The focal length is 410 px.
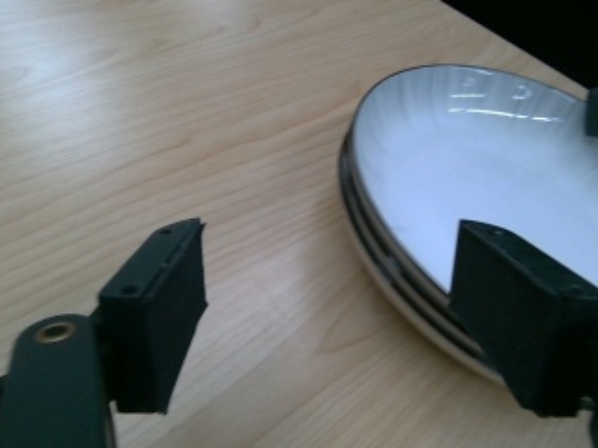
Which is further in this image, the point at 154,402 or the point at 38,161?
the point at 38,161

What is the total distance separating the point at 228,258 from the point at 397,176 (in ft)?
0.297

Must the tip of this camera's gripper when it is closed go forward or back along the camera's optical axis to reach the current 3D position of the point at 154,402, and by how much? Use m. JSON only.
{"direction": "back", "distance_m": 0.042}

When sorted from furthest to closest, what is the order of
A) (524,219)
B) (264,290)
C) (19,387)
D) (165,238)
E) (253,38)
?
(253,38), (524,219), (264,290), (165,238), (19,387)

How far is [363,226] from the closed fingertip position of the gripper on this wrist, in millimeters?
45

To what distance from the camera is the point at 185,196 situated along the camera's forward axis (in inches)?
7.65

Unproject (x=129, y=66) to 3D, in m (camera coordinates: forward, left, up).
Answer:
(0.247, 0.104, 0.097)

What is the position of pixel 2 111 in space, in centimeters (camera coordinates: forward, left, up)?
(20.4, 15.2, 5.8)

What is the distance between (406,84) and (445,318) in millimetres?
128

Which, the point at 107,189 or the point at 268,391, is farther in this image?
the point at 107,189

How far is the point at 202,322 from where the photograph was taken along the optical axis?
15.8 centimetres

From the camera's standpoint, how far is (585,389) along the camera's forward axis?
0.228 ft

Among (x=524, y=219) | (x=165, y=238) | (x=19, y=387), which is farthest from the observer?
(x=524, y=219)

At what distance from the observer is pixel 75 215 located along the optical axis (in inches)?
6.91

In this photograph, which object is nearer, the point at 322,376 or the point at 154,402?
the point at 154,402

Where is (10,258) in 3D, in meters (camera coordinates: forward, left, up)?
(0.157, 0.114, -0.014)

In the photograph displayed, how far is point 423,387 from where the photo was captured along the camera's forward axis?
16.0 centimetres

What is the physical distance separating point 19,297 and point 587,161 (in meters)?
0.278

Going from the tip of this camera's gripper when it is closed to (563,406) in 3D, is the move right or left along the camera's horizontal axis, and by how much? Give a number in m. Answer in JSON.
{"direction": "right", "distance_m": 0.038}

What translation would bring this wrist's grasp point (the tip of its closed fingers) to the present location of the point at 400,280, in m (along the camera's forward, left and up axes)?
(0.028, -0.027, -0.012)

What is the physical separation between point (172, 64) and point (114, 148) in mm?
85

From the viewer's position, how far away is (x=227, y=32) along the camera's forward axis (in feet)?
0.965

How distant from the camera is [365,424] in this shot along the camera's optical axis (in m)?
0.147

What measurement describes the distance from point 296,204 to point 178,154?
6.7cm

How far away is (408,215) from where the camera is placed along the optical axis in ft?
0.633

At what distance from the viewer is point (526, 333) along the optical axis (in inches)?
2.92

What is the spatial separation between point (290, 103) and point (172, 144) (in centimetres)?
8.3
